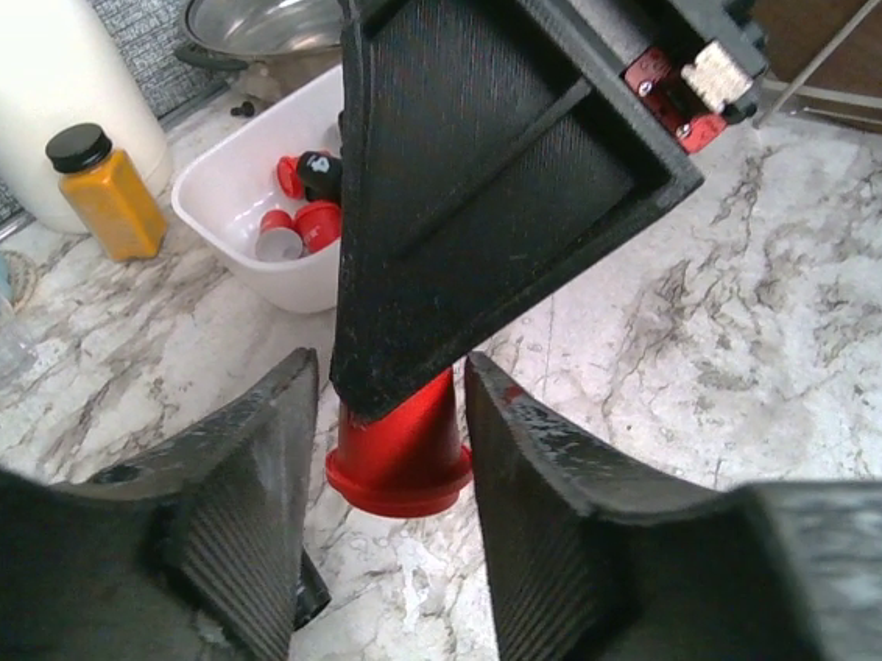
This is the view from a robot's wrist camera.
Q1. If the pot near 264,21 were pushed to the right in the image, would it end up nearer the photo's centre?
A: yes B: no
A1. A

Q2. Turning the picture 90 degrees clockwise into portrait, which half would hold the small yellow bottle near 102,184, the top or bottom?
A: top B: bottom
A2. A

